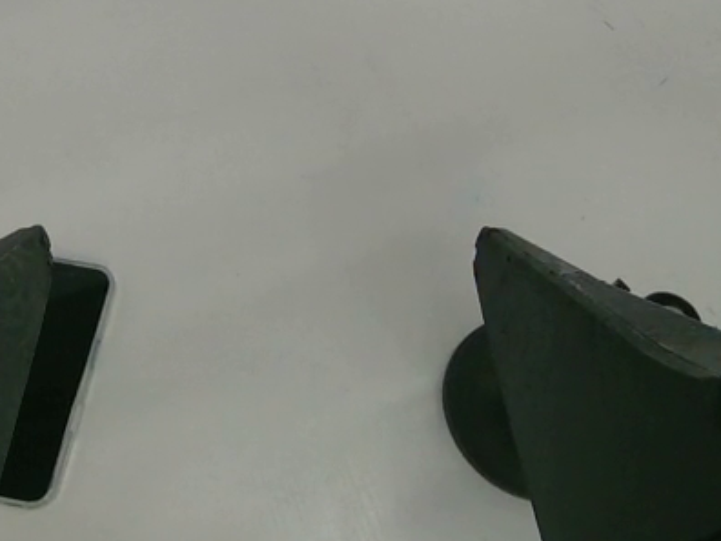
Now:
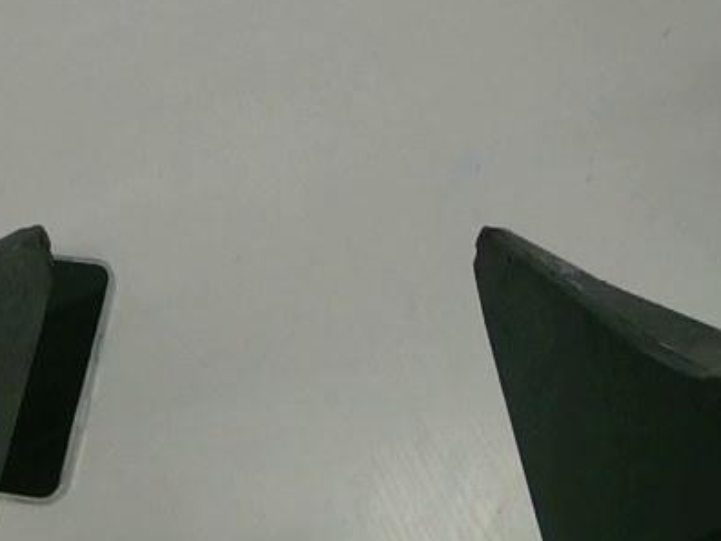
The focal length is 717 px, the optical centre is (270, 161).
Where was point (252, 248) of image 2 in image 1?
[253, 264]
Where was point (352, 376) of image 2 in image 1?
[346, 397]
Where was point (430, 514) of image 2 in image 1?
[416, 538]
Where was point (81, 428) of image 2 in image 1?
[73, 433]
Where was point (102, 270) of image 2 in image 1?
[103, 275]
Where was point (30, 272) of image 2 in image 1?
on the gripper
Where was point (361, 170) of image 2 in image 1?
[364, 194]
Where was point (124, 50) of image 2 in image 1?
[135, 57]
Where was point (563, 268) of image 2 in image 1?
on the gripper
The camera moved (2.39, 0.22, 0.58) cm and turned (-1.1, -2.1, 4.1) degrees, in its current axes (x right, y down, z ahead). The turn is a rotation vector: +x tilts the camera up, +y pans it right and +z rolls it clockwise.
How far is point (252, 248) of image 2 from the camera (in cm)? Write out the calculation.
Same point in image 1: (253, 264)
Lens distortion: small
Corrected for the turn = (253, 264) rotated by (1.1, 2.1, -4.1) degrees = (286, 250)
Parallax in x = 286 − 252 = 34 px
Pixels from centre = 286 − 270 = 16 px
Depth = (focal length × move right − pixels from centre × move ahead) ÷ parallax = (717 × 2.39 − 16 × 0.58) ÷ 34 = (1713.63 − 9.28) ÷ 34 = 1704.35 ÷ 34 = 50.1 cm
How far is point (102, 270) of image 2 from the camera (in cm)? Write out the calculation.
Same point in image 1: (103, 275)
Lens distortion: small
Corrected for the turn = (103, 275) rotated by (1.1, 2.1, -4.1) degrees = (139, 271)
Parallax in x = 139 − 102 = 37 px
Pixels from centre = 139 − 270 = -131 px
Depth = (focal length × move right − pixels from centre × move ahead) ÷ parallax = (717 × 2.39 − (-131) × 0.58) ÷ 37 = (1713.63 − (-75.98)) ÷ 37 = 1789.61 ÷ 37 = 48.4 cm
